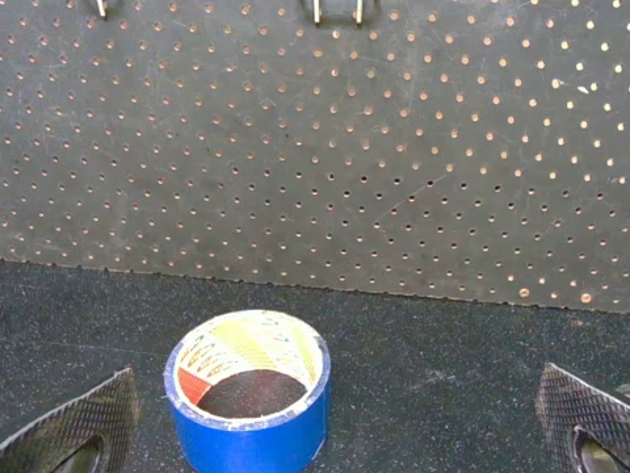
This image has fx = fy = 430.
Q: Which object has the greater depth, the point at (229,435) or the point at (449,128)?
A: point at (449,128)
Q: Please compare the point at (154,108) and the point at (463,398) and say which is nearer to the camera.
A: point at (463,398)
Q: The point at (230,150) farther than the point at (229,371) by? Give it in centimeters. Just the number.
A: 5.8
Q: Check whether the distance from the camera to the point at (225,393) is below 10 cm. Answer yes or no.
A: No
Q: Estimate the real-world distance between the point at (229,371) and the point at (463,398). Give it in centimeters. Just the number.
A: 15.6
